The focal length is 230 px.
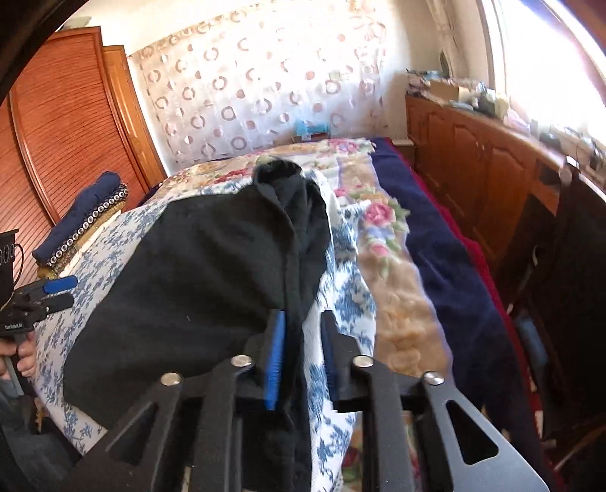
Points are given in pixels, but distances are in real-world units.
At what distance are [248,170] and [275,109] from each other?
0.958 m

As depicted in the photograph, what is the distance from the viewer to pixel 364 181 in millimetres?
915

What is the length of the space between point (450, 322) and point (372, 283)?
20.2 centimetres

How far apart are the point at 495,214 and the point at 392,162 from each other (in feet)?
1.984

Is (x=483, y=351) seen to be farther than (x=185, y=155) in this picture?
No

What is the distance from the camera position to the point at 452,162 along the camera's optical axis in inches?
46.79

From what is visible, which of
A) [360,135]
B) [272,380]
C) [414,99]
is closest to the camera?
[272,380]

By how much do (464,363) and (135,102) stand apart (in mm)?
2763

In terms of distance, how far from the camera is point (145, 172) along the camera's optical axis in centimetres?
119.4

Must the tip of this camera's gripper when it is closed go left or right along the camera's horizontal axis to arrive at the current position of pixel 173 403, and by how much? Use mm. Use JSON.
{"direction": "left", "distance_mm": 39}

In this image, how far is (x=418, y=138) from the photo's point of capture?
1577 millimetres

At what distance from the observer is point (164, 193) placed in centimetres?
112.1

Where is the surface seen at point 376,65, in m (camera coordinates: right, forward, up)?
(0.592, 1.367, 1.562)

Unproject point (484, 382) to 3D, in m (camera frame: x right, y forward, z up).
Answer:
(0.334, 0.292, -0.229)

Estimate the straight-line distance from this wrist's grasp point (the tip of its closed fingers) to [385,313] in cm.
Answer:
38.9

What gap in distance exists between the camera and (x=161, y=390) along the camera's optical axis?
0.056 meters

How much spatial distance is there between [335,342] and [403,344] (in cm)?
39.4

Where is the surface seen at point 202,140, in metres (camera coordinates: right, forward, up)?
(-0.937, 1.860, 1.093)

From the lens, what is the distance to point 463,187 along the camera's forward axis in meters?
1.132

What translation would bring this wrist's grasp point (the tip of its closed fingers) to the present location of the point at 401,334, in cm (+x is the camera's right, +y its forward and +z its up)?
(19.4, 29.9, -11.6)

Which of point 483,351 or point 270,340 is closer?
point 270,340

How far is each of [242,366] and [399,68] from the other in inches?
87.51

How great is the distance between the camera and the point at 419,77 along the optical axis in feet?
4.007

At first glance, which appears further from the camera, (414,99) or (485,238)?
(414,99)

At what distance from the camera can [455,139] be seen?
1065 millimetres

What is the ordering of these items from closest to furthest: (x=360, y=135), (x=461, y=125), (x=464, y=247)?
(x=464, y=247), (x=461, y=125), (x=360, y=135)

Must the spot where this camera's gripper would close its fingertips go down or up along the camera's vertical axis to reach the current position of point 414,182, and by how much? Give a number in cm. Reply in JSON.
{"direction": "up", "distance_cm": 34.6}
